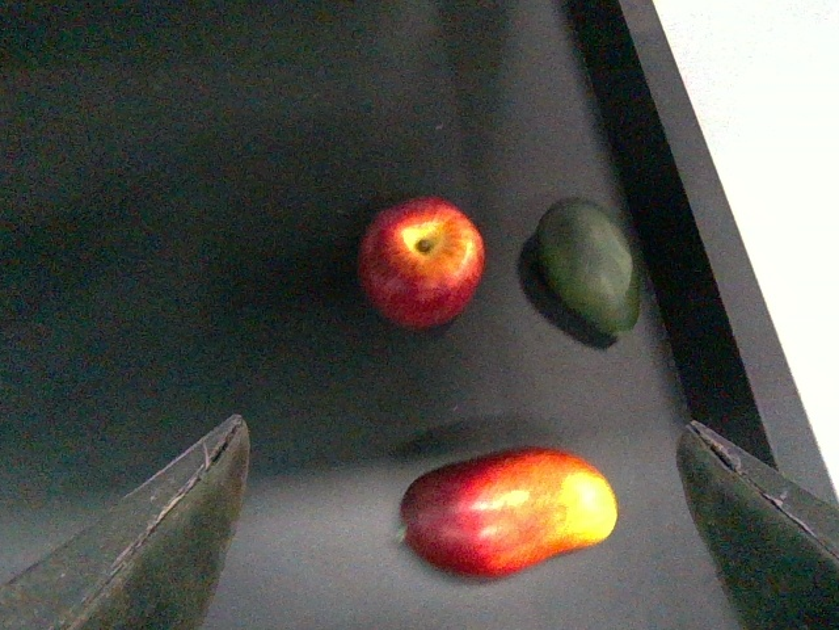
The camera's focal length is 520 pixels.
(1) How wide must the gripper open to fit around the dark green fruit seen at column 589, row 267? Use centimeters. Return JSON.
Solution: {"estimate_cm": 5.7}
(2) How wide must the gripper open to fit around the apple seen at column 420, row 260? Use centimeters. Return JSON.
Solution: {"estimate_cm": 8.0}
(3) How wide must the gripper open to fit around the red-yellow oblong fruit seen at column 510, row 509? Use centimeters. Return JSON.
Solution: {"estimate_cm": 6.1}
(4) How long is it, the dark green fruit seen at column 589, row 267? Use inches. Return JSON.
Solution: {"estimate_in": 3.9}
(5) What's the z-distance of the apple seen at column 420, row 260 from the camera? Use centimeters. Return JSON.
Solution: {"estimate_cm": 31.0}
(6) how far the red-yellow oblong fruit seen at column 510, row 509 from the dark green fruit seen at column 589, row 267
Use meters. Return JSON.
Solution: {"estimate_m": 0.159}
